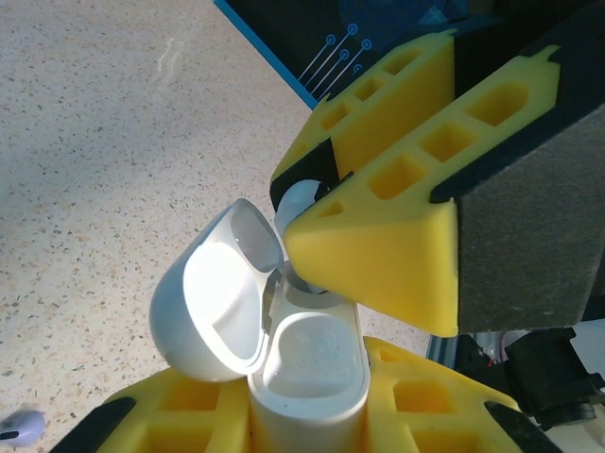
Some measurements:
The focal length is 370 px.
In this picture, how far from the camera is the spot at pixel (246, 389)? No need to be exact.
7 cm.
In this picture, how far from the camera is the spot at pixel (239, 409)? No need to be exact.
6 cm.
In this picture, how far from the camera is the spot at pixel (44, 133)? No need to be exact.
30 cm.
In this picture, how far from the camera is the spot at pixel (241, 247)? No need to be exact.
8 cm.
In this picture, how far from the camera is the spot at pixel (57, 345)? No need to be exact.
22 cm.
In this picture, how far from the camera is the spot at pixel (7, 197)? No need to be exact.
25 cm.
